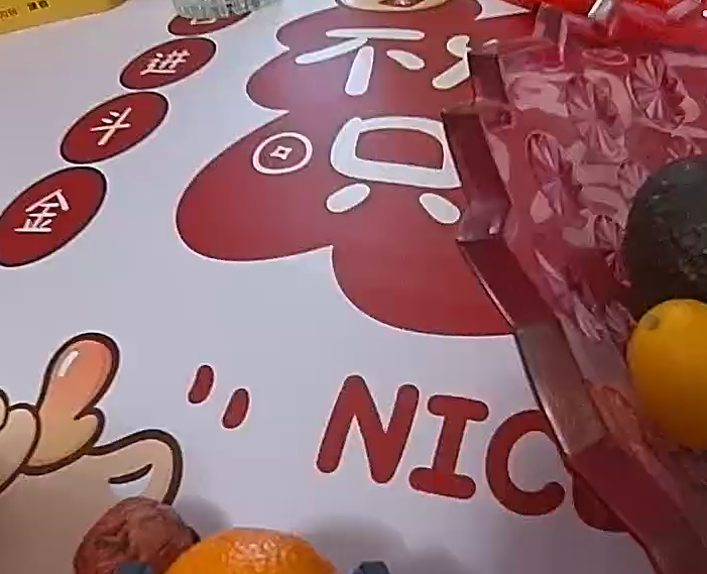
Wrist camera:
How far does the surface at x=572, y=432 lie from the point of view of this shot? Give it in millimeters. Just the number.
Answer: 88
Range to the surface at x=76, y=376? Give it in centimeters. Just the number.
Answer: 18.7
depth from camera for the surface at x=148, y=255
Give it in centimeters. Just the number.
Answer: 22.3
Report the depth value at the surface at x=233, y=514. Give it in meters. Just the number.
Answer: 0.153
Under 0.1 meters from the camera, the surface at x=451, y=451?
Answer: no
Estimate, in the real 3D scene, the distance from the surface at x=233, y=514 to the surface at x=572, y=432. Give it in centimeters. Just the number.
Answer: 10.0
